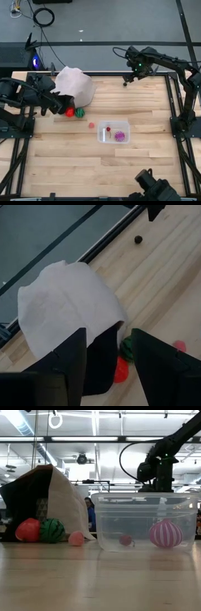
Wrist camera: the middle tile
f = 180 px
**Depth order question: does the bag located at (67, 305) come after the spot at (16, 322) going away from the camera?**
No.

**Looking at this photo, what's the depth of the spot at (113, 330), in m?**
Depth: 0.266m.

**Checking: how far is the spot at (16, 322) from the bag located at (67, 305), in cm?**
Close to 27.8cm.

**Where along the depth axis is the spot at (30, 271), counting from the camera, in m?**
The camera is 1.637m from the spot at (30, 271).

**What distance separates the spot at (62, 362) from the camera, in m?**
Estimated at 0.065m.

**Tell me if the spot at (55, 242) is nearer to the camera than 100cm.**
No.

